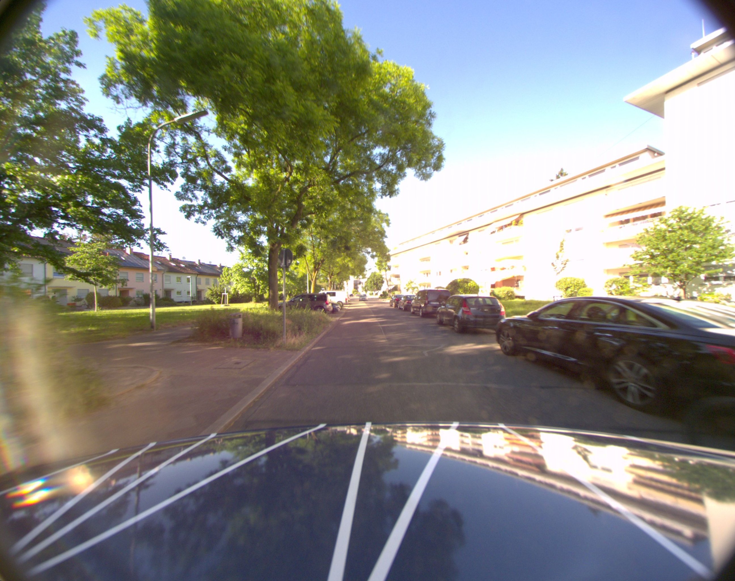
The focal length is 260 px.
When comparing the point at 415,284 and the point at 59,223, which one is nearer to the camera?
the point at 59,223

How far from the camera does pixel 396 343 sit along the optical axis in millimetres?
8952

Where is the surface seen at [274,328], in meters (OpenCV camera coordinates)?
(-2.97, 1.10, 8.14)

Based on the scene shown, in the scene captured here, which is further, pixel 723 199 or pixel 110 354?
pixel 723 199

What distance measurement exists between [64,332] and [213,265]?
7079cm

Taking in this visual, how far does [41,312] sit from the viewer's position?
346 centimetres

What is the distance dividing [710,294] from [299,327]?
29376mm

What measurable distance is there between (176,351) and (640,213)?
1420 inches

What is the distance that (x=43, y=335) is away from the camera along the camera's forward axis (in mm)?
3360

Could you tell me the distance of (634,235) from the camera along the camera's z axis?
2320cm

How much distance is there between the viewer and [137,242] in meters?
13.5

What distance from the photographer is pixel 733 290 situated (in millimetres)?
18108

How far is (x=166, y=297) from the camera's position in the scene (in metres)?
44.0

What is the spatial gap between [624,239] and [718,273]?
6489mm

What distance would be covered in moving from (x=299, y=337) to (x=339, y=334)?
2139mm

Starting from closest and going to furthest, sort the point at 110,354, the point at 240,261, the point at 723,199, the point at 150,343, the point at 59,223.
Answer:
the point at 110,354, the point at 150,343, the point at 59,223, the point at 723,199, the point at 240,261

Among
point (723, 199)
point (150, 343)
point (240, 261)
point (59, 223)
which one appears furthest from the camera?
point (240, 261)

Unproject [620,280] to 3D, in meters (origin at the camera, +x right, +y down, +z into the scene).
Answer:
(21.90, -1.08, 22.52)

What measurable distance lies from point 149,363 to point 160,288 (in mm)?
49813

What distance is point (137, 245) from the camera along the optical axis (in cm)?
1351

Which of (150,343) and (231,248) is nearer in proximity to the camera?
(150,343)

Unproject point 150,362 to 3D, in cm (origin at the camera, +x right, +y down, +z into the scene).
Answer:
(-532, 167, 628)

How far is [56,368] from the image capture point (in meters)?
3.55
